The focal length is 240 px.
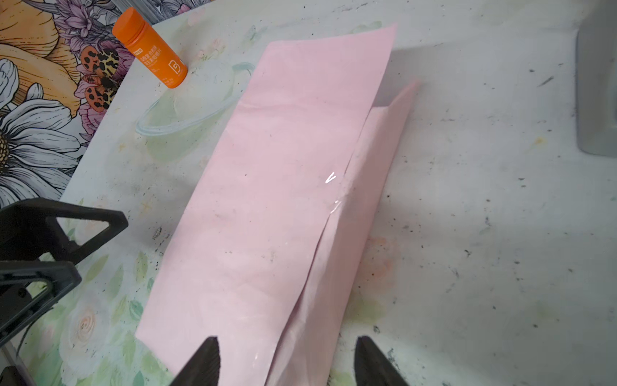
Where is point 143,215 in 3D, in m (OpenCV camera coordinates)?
(-0.250, 0.033, 0.345)

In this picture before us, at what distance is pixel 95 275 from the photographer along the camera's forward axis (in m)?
0.336

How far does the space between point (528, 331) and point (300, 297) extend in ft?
0.473

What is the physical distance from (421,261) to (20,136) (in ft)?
2.478

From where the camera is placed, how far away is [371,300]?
193mm

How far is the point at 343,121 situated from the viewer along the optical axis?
0.567ft

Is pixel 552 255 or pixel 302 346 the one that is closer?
pixel 302 346

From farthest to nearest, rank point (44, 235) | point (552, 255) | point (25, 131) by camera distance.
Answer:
point (25, 131)
point (44, 235)
point (552, 255)

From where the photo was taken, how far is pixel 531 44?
0.761 ft

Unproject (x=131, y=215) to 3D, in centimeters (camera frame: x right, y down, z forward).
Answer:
(-27.7, 3.4, 35.5)

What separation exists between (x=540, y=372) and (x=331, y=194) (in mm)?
156

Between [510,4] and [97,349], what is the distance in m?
0.577

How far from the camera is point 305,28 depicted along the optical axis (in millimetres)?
363

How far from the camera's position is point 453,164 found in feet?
0.702

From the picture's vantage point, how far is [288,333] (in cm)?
12.8

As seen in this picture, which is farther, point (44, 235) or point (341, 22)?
point (341, 22)

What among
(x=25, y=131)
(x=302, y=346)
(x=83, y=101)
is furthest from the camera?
(x=83, y=101)

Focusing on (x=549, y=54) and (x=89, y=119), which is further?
(x=89, y=119)

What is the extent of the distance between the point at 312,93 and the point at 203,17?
473 millimetres

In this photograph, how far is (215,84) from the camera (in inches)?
15.84

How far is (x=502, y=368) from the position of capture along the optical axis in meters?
0.154

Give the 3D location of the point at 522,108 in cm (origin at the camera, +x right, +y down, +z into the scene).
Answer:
(16.7, -6.1, 21.3)

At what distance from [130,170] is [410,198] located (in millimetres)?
449
